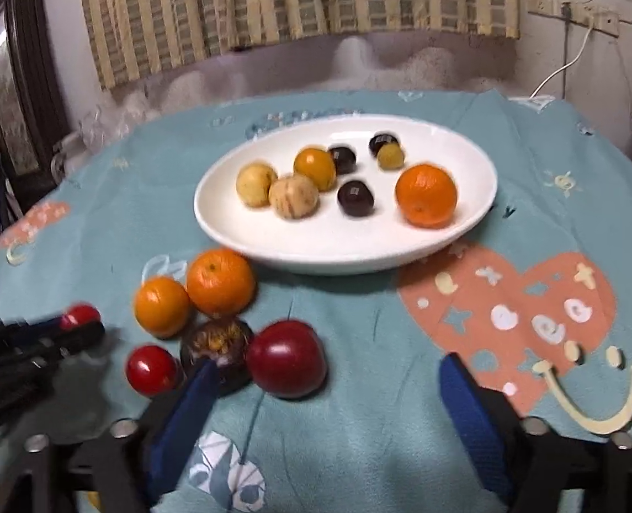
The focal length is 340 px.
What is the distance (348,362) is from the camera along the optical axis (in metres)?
0.173

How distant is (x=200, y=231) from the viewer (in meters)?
0.293

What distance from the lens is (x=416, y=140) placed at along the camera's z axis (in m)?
0.334

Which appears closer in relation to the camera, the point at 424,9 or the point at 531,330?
the point at 531,330

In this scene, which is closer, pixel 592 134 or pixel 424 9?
pixel 592 134

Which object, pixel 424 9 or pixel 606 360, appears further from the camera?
pixel 424 9

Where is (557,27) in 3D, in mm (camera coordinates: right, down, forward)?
(713, -708, 648)

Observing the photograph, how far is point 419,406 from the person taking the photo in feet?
0.483

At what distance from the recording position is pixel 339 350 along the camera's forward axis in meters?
0.180

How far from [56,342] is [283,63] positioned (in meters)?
1.071

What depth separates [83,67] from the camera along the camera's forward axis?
1062 millimetres

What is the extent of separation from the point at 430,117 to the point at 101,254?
0.446 m

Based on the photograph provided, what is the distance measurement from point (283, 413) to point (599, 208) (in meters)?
0.307

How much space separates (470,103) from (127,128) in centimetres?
120.1

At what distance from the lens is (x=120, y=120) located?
3.505 feet

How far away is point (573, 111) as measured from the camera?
386 mm

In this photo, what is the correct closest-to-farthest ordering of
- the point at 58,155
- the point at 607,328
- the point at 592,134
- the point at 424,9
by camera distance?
the point at 607,328 → the point at 592,134 → the point at 424,9 → the point at 58,155

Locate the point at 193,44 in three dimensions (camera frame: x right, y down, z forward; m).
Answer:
(-0.385, -0.659, 0.854)

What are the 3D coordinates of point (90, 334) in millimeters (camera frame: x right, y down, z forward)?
(-144, 48, 176)

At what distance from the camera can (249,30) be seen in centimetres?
79.6

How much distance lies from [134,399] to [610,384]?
27.4 centimetres

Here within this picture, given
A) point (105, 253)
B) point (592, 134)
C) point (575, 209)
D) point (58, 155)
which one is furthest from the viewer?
point (58, 155)

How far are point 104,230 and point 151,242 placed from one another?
0.094 m
